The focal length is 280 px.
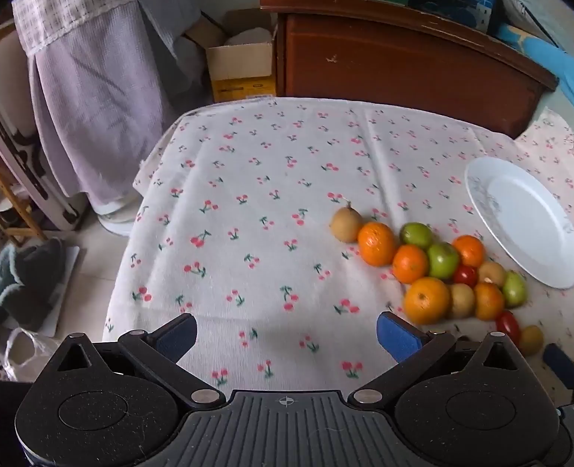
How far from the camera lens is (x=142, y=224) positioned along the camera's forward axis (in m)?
0.235

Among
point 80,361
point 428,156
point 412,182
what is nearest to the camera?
point 80,361

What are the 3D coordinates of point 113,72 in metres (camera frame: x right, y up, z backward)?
(-0.300, 0.286, -0.353)

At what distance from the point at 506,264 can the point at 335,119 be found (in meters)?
0.274

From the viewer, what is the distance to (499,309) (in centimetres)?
16.5

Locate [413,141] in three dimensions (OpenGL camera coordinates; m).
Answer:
(0.166, 0.123, -0.326)

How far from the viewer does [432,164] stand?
0.301 meters

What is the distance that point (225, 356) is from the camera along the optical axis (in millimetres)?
167

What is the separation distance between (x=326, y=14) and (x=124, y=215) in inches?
23.61

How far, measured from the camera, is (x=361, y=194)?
0.263 m

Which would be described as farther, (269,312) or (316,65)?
(316,65)

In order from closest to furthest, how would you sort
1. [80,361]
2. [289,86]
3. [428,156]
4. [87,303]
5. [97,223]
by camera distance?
[80,361]
[428,156]
[289,86]
[87,303]
[97,223]

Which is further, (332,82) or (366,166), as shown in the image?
(332,82)

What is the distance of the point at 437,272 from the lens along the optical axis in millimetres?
189

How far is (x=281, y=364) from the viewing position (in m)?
0.166

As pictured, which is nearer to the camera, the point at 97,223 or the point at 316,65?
the point at 316,65

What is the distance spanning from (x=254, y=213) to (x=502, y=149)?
1.378 ft

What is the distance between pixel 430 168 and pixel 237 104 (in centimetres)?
27.6

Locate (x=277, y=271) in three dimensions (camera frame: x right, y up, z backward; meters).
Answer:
(-0.007, -0.029, -0.209)

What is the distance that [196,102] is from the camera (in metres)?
0.505

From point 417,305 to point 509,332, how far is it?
0.308ft

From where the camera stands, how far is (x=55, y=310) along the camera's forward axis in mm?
484

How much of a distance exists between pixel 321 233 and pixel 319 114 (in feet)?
0.671
